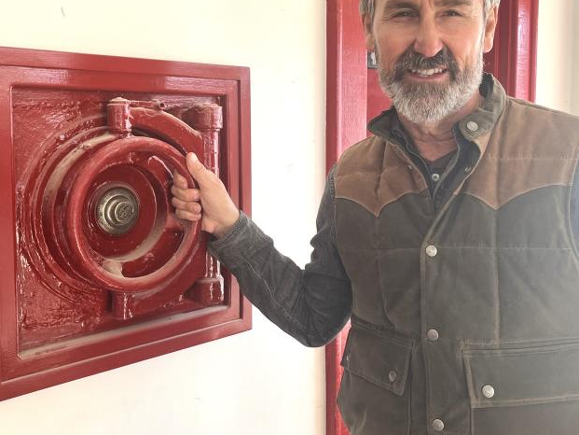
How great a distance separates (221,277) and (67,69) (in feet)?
1.70

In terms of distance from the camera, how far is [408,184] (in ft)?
3.98

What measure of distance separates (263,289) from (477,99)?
58cm

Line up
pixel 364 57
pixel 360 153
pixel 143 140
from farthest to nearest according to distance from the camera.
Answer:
pixel 364 57 > pixel 360 153 > pixel 143 140

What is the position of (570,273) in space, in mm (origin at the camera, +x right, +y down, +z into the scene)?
(484, 95, 1115)

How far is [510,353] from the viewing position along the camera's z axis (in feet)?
3.65

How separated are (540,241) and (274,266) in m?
0.52

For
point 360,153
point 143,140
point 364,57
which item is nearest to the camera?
point 143,140

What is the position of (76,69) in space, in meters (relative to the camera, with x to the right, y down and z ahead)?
(-0.37, -0.26, 1.10)

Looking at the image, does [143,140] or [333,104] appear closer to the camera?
[143,140]

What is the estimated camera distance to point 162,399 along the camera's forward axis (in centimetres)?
133

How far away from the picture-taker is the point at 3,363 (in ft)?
3.47

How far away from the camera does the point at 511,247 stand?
44.1 inches

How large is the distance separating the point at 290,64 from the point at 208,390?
76cm

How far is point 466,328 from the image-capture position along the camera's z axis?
1129 millimetres

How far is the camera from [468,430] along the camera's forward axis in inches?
44.2

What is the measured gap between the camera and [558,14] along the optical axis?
93.4 inches

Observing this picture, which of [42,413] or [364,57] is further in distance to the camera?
[364,57]

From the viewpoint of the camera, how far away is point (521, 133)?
46.4 inches

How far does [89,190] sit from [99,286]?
173mm

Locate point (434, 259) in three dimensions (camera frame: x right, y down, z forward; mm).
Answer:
(259, 75, 1150)

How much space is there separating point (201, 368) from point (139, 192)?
0.42 metres

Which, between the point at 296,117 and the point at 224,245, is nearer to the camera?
the point at 224,245
